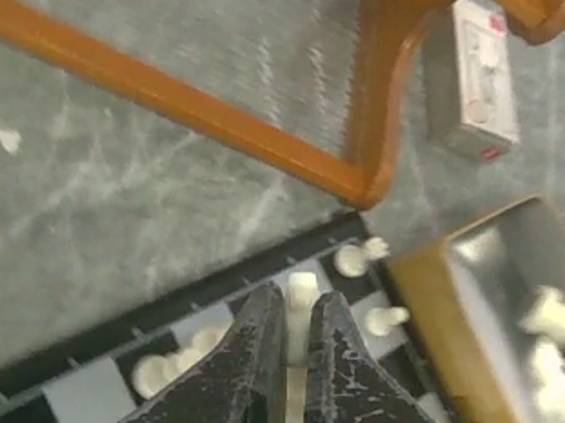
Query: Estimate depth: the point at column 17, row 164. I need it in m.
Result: approximately 0.365m
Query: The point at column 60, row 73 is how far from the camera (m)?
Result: approximately 0.394m
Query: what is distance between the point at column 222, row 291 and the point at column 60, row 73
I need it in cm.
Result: approximately 13.4cm
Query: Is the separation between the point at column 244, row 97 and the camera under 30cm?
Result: no
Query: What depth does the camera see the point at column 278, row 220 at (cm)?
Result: approximately 43.6cm
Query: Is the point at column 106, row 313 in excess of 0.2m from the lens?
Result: yes
